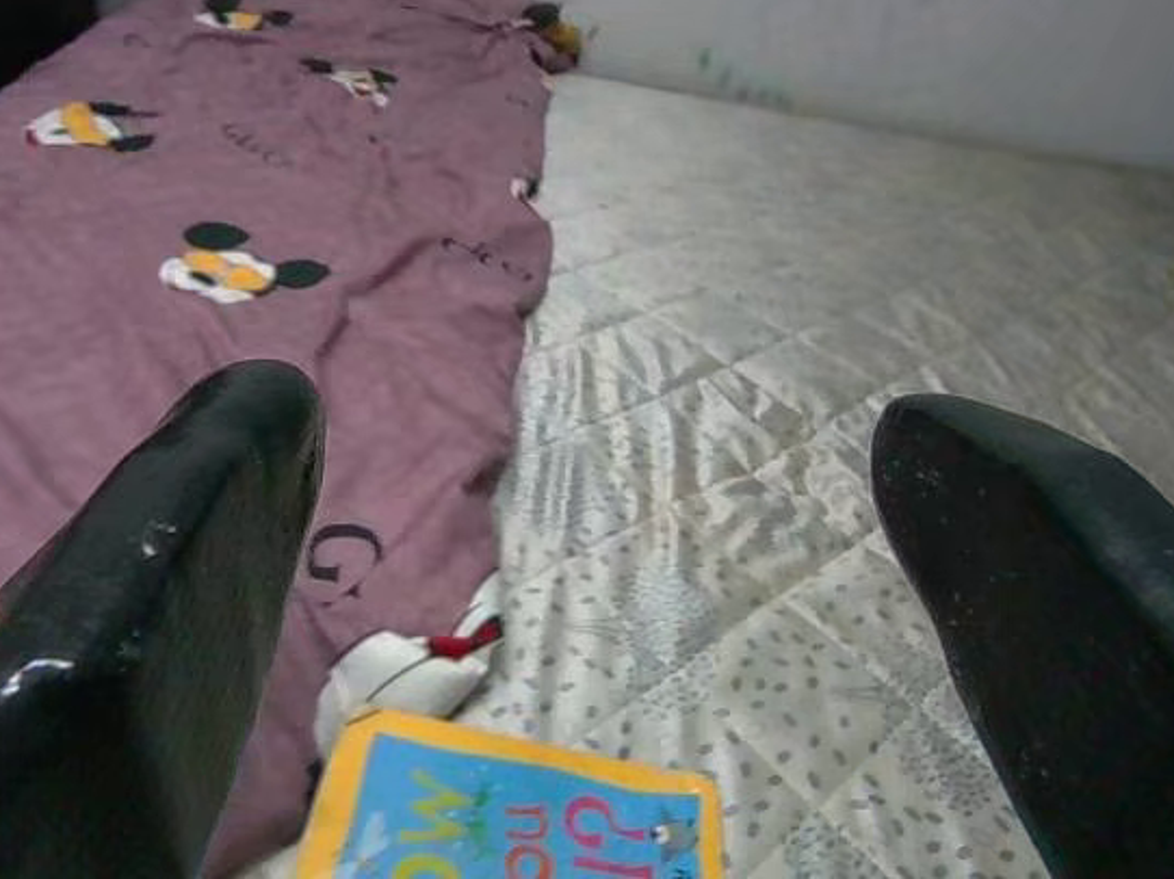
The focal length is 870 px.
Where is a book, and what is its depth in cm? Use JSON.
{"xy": [518, 828], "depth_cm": 39.9}
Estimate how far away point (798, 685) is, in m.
0.495
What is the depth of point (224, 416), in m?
0.082
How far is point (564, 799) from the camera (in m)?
0.415
